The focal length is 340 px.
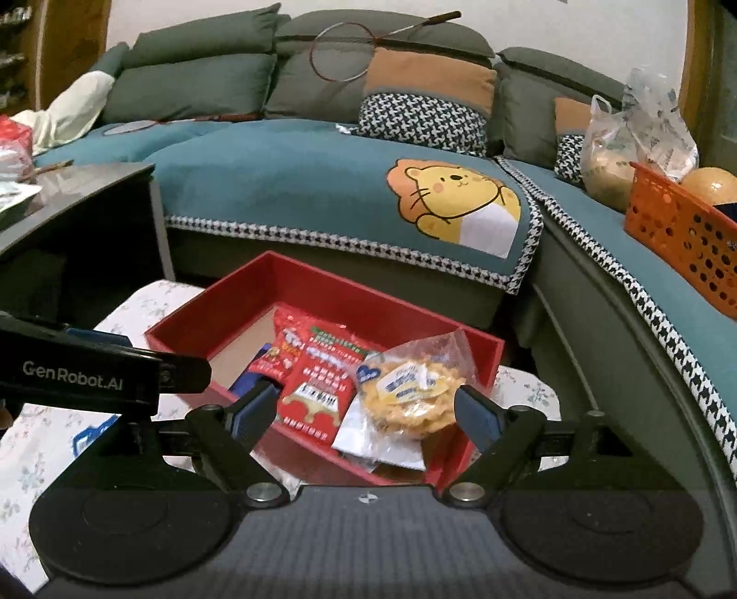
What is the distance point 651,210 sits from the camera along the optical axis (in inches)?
14.98

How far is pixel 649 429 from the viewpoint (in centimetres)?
25.1

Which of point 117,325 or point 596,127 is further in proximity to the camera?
point 596,127

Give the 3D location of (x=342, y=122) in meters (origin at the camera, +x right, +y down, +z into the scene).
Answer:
(-0.080, -0.576, 0.935)

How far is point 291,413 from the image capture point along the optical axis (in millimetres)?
266

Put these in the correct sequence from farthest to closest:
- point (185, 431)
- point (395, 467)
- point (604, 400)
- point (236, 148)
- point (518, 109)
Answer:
1. point (518, 109)
2. point (236, 148)
3. point (604, 400)
4. point (395, 467)
5. point (185, 431)

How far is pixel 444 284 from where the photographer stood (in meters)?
0.61

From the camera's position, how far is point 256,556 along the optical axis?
39mm

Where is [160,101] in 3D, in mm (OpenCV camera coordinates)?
(-801, -806, 957)

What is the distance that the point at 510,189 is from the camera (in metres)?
0.54

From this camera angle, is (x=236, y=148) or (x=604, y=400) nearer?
(x=604, y=400)

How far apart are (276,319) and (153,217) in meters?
0.42

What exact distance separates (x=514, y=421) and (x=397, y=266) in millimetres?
518

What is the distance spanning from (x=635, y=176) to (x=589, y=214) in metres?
0.13

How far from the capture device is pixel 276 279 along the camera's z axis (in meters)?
0.41

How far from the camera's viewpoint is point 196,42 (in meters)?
0.90

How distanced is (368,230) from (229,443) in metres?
0.51

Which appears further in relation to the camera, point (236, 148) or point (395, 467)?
point (236, 148)

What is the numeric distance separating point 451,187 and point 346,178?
0.17m

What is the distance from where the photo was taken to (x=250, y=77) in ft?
3.25

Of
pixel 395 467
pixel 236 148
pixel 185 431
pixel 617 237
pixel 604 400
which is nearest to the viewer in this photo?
pixel 185 431

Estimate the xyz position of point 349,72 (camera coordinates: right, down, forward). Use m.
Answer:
(-0.060, -0.754, 0.894)

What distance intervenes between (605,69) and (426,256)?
50.30 inches
